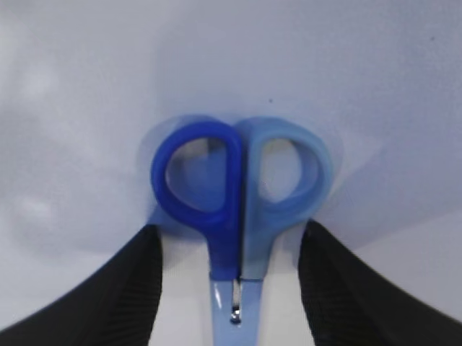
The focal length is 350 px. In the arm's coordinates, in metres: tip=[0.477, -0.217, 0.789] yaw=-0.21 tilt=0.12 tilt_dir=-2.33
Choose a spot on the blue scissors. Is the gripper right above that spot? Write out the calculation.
Blue scissors: at (239, 216)
Spot straight below the gripper: (229, 233)
Error right in the image ≈ 0.004 m
Error up in the image ≈ 0.012 m
Image right, in the arm's axes = (cos(yaw), sin(yaw)) = (cos(-0.21), sin(-0.21)) = (0.978, -0.208)
Image up, in the arm's axes = (-sin(yaw), cos(yaw)) = (0.208, 0.978)
Move = error right × image right + error up × image up = 0.004 × (0.978, -0.208) + 0.012 × (0.208, 0.978) = (0.006, 0.011) m
Target = tip + move = (0.477, -0.217) + (0.006, 0.011) = (0.483, -0.206) m
Distance to move = √(0.006² + 0.011²) = 0.013 m
Lined up (within 0.02 m)? 0.013 < 0.02, so yes
